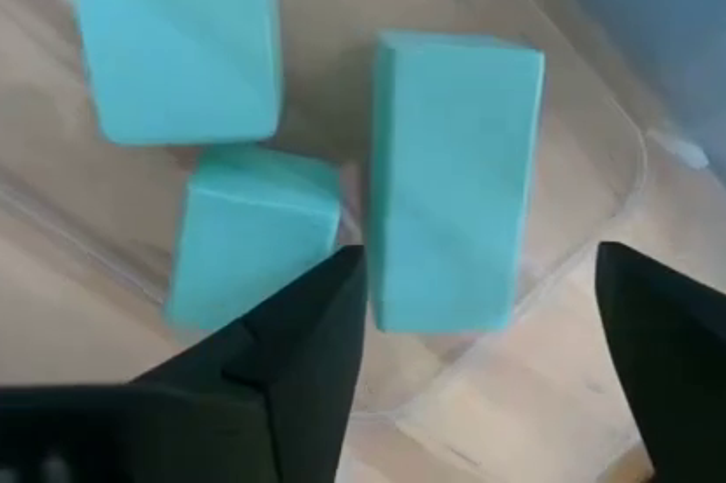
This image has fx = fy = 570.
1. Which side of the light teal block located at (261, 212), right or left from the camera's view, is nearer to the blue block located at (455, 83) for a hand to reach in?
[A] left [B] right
B
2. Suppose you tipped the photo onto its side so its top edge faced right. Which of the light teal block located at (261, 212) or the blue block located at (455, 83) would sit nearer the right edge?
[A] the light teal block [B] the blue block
B
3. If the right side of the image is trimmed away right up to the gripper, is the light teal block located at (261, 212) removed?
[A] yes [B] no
B
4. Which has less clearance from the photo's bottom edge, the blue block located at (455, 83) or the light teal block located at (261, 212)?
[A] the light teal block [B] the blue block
A
